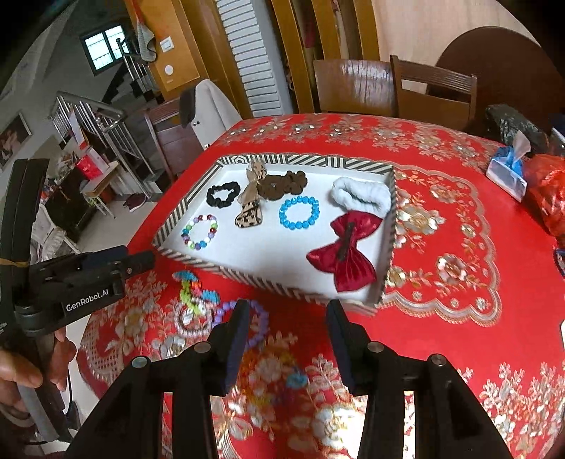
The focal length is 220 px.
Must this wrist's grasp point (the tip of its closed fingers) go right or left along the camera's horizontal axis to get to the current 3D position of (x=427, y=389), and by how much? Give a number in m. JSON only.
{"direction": "right", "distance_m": 0.050}

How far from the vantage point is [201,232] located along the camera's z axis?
1.098ft

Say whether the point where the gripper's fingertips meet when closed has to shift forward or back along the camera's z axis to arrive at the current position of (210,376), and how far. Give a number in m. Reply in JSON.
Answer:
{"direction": "back", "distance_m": 0.061}

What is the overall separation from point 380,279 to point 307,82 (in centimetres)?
104.2

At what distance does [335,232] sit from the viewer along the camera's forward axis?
0.28 m

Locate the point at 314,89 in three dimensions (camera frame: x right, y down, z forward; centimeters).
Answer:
(14.5, -79.0, 85.1)

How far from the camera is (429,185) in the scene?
301 mm

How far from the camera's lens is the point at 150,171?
191.3cm

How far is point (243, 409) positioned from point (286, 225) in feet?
0.77

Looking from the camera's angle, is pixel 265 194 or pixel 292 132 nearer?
pixel 265 194

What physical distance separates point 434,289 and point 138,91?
4056 millimetres

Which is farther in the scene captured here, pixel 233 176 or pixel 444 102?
pixel 444 102

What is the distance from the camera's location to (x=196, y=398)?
0.174ft

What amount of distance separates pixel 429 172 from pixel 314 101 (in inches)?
33.52

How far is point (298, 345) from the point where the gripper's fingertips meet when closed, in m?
0.10

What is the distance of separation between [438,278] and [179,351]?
328 millimetres

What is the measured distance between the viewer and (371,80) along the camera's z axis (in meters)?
0.66

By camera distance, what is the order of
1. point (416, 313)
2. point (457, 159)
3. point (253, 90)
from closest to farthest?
point (416, 313) < point (457, 159) < point (253, 90)

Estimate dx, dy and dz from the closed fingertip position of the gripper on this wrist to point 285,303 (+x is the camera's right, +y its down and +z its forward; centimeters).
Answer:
(0.0, 2.3, 11.1)

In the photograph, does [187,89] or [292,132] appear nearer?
[292,132]

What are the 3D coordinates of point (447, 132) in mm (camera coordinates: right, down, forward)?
(435, -316, 397)

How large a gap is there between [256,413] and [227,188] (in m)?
0.35

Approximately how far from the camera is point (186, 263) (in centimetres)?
30.0

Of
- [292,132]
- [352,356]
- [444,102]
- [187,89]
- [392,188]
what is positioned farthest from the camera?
[187,89]

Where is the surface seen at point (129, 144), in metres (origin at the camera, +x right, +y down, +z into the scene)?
(-1.568, -1.075, 1.595)

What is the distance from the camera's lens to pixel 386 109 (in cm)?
73.5

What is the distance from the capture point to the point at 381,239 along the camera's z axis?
0.848 ft
